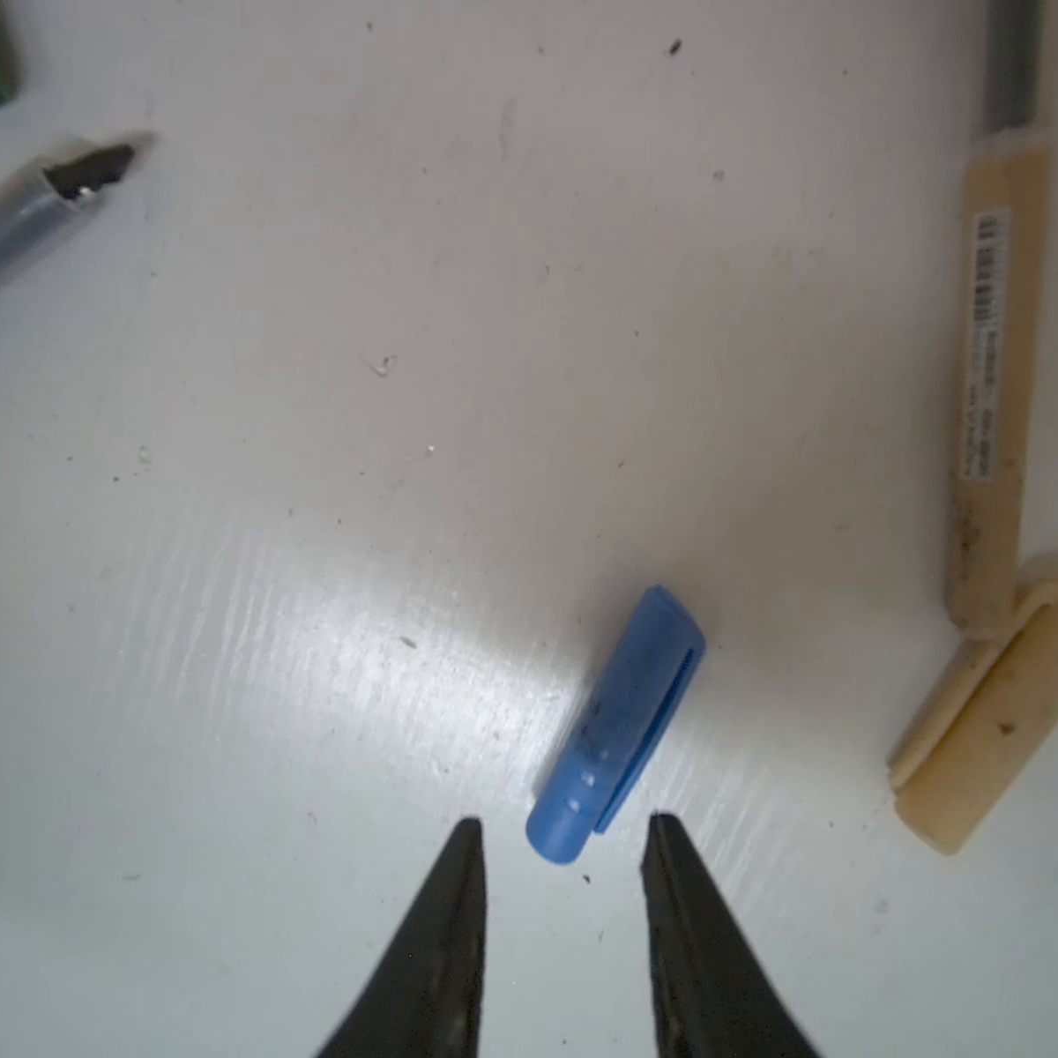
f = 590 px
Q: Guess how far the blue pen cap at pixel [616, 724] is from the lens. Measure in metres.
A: 0.119 m.
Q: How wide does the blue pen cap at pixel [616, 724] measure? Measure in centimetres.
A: 1.8 cm.
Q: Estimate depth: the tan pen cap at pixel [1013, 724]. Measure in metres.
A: 0.113 m.
